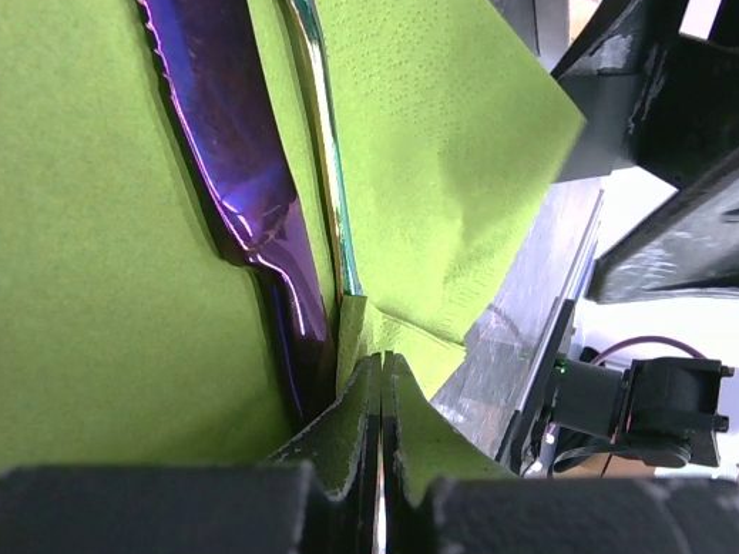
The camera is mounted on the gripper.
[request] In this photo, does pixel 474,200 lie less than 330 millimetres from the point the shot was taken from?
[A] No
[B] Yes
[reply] B
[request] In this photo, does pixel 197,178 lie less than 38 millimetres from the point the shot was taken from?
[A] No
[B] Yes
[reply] A
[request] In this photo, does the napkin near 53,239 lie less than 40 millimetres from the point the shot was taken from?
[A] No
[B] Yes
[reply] A
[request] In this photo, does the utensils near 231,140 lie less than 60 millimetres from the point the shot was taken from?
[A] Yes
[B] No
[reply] B
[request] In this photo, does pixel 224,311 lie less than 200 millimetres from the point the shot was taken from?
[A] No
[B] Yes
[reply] B
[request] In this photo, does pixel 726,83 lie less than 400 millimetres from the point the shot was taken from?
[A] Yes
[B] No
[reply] A
